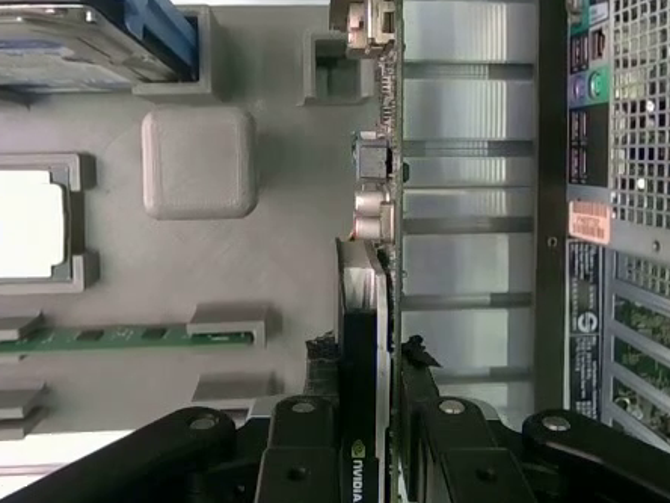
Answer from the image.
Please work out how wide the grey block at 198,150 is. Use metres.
Looks like 0.028 metres.
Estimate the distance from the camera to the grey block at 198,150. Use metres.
That's 0.153 metres.
